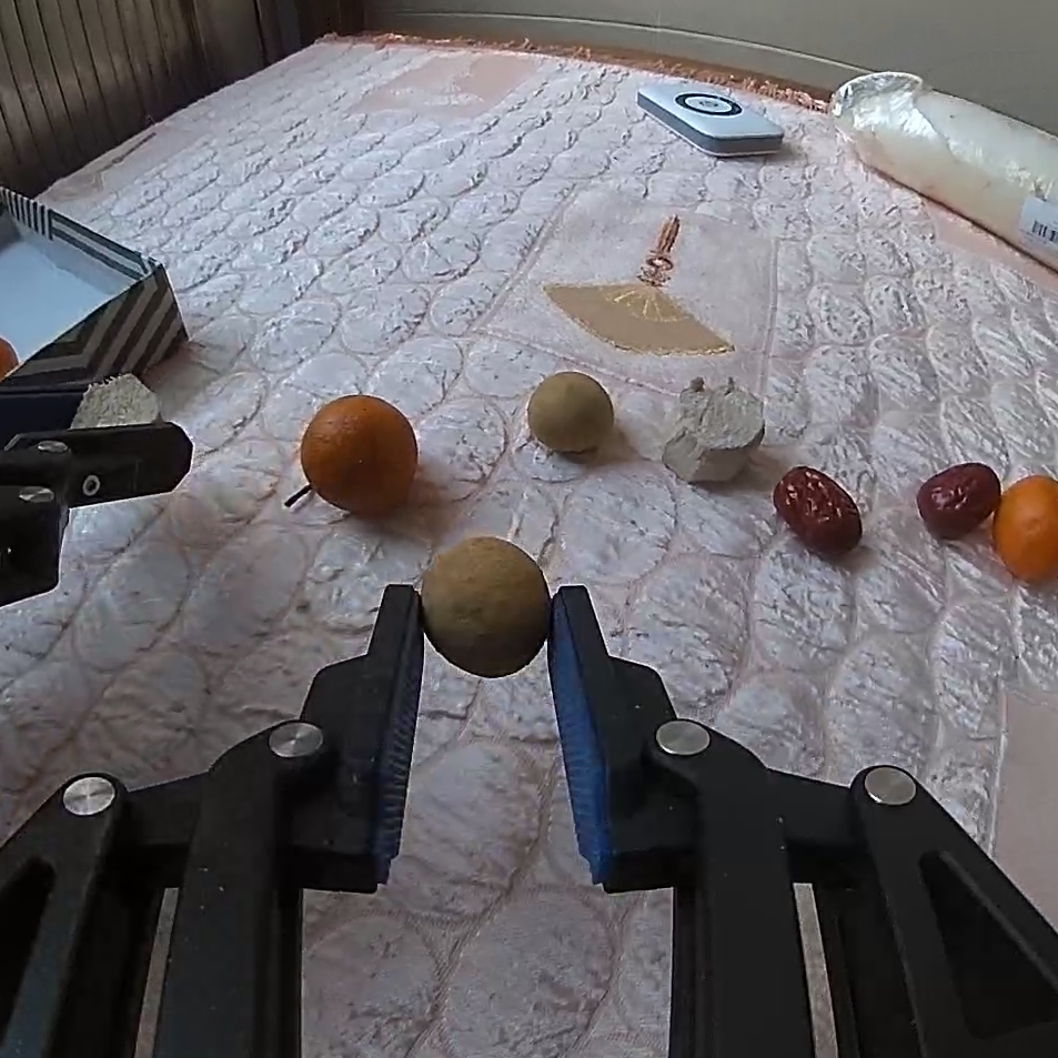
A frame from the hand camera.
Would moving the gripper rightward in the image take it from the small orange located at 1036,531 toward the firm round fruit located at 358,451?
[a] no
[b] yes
[a] no
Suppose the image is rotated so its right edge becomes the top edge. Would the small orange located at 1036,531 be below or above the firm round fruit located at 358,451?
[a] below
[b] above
[b] above
